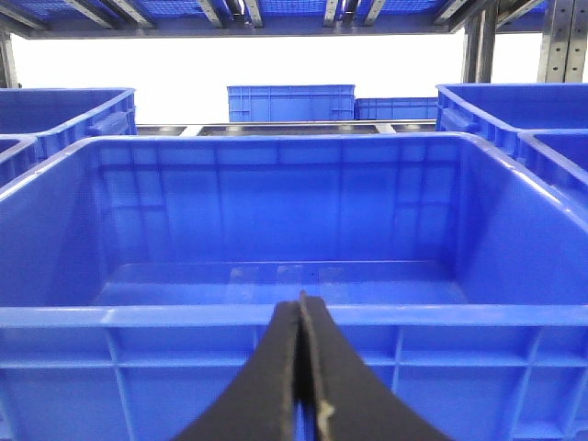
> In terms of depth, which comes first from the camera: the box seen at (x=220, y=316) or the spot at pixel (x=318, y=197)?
The box seen at (x=220, y=316)
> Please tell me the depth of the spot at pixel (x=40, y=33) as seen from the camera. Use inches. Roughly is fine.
77in
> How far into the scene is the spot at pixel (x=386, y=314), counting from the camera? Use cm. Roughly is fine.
21cm
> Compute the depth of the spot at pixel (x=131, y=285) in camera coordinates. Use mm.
510mm
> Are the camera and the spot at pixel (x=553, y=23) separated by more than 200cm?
No
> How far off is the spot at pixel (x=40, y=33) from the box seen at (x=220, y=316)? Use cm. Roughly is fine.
219cm
